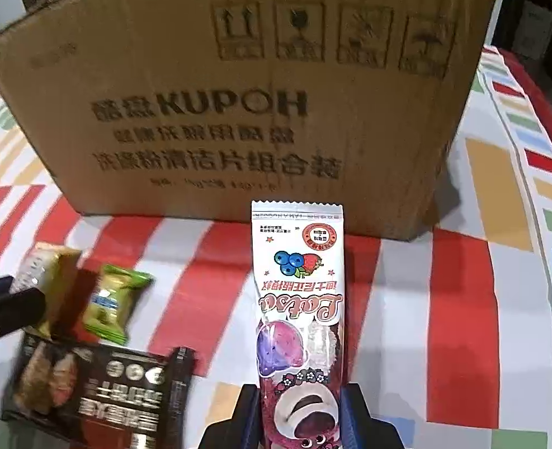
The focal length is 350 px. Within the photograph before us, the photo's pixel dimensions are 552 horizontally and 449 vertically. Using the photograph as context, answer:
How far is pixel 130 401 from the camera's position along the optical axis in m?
0.130

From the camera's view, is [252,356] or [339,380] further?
[252,356]

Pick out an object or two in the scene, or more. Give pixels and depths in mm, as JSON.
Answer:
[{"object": "cardboard box", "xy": [239, 84], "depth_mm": 129}, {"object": "long pink Lotso packet", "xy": [297, 308], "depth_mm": 124}]

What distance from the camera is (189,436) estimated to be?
13.3 centimetres

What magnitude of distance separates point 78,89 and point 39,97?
29 mm

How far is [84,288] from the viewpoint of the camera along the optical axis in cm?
19.0

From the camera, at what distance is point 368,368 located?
14.8cm

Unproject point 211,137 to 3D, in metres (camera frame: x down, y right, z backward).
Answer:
(-0.041, -0.030, -0.155)

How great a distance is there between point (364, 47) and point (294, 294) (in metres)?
0.094

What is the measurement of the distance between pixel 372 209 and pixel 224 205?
0.081 meters

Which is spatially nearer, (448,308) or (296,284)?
(296,284)

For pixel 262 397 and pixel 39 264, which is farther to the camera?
pixel 39 264

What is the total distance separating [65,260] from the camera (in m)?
0.167

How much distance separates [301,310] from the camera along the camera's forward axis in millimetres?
123

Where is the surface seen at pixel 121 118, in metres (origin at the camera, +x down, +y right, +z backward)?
(-0.054, -0.074, -0.151)

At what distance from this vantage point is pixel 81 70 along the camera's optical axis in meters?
0.128

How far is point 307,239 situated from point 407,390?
0.085 metres

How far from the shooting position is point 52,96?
140 millimetres
